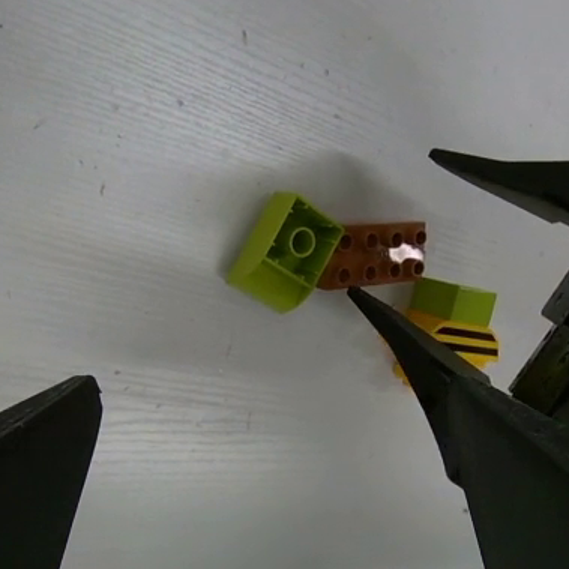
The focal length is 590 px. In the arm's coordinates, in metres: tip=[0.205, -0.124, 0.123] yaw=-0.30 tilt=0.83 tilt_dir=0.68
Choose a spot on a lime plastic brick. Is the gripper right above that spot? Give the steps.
Lime plastic brick: pixel (290, 248)
Spot straight below the gripper: (132, 310)
Offset right in the picture: about 0.065 m
Offset up in the picture: about 0.024 m
Picture right, in the arm's axes = (cos(yaw), sin(yaw)) = (cos(-0.30), sin(-0.30)) = (0.955, -0.296)
Picture up, in the arm's axes = (-sin(yaw), cos(yaw)) = (0.296, 0.955)
Move = offset right * picture right + offset up * picture up = 0.065 * (0.955, -0.296) + 0.024 * (0.296, 0.955) = (0.069, 0.004) m
Target = tip + move = (0.205, -0.124) + (0.069, 0.004) = (0.274, -0.120) m
Distance to move = sqrt(0.069^2 + 0.004^2) = 0.069 m
Lined up (within 0.02 m)? 0.069 >= 0.02, so no
